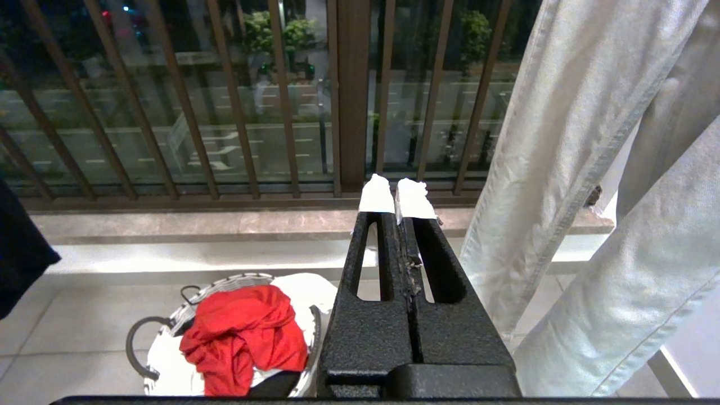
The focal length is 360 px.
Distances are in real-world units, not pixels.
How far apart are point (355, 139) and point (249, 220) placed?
16.57 inches

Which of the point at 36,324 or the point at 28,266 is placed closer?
the point at 28,266

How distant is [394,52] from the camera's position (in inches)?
33.13

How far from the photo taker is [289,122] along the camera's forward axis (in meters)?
0.98

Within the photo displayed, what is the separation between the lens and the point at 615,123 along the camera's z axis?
0.39 meters

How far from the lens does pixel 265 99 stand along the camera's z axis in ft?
3.07

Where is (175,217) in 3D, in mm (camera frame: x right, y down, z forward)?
(-580, 44, 1129)

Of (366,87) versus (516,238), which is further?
(366,87)

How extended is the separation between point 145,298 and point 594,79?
1372 mm

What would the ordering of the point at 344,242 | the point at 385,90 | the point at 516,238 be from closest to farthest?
the point at 516,238 → the point at 385,90 → the point at 344,242

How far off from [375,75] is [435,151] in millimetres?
292

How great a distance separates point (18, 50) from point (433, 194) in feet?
3.60

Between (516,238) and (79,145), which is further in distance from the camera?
(79,145)

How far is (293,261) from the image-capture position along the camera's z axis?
1.24 meters

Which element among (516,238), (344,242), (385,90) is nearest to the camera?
(516,238)

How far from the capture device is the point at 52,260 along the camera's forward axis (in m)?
0.74

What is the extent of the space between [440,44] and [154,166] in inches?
34.21

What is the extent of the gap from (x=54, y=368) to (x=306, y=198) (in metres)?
0.90

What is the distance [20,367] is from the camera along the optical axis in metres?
1.07

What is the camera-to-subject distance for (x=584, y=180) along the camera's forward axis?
43.8 centimetres

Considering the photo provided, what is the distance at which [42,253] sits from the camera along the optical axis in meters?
0.71

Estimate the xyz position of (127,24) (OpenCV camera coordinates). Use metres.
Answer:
(-0.514, -0.394, 0.792)

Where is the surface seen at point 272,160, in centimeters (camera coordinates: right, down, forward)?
(-26.3, -13.0, 107.7)
